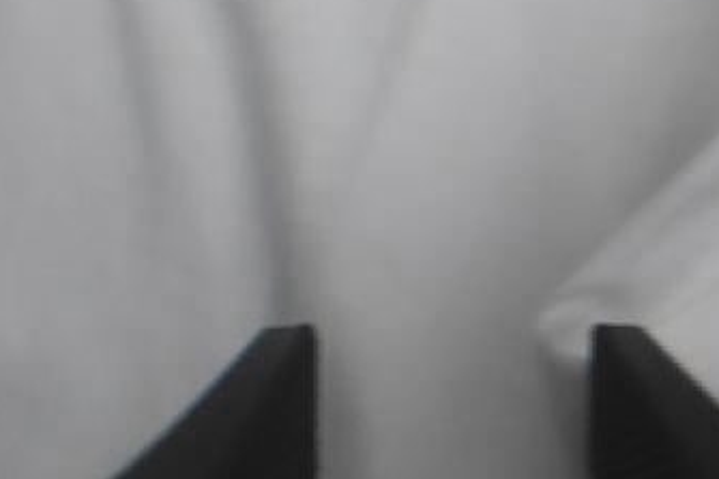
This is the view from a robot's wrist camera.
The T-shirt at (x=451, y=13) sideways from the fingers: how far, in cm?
0.2 cm right.

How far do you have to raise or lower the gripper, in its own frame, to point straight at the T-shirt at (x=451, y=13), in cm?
2.3 cm up.

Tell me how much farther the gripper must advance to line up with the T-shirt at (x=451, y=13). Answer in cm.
Approximately 8.6 cm.

